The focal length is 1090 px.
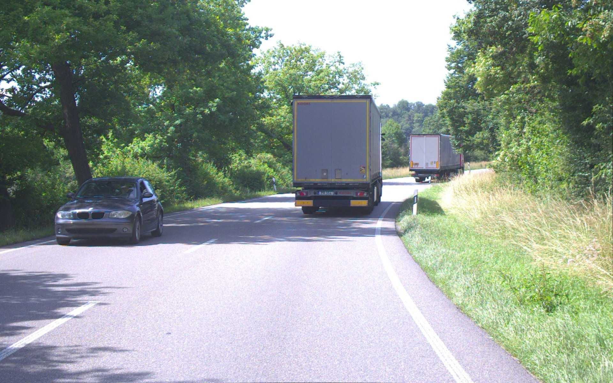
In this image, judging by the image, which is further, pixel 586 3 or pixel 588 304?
pixel 586 3

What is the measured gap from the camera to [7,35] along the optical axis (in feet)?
94.9

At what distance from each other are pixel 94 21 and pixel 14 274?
35.9 feet

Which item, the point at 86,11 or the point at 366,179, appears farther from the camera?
the point at 366,179

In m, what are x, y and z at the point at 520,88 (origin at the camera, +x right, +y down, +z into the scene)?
(8.20, -3.76, 41.58)

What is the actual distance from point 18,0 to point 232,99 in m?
29.5

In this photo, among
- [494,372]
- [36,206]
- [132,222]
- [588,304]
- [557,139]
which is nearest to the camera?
[494,372]

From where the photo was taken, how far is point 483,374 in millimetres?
8277

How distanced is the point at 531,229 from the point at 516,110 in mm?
25563

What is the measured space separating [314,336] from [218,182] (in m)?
49.4

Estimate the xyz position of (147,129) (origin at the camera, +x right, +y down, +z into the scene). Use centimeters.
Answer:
(-749, -277, 5221)

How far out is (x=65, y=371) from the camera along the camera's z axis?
838 centimetres

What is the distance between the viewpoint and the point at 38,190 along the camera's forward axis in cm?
3064

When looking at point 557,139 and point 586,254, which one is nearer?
point 586,254

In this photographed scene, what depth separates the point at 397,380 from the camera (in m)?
8.07

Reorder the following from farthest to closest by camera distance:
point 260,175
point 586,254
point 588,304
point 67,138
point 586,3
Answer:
point 260,175
point 67,138
point 586,3
point 586,254
point 588,304

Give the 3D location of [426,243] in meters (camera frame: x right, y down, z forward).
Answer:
(2.47, 1.13, 22.11)

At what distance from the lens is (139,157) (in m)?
48.6

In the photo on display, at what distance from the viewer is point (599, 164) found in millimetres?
27566

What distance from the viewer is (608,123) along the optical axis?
1016 inches

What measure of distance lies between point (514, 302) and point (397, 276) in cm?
499

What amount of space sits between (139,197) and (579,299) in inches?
569

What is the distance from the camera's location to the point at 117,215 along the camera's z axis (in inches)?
931
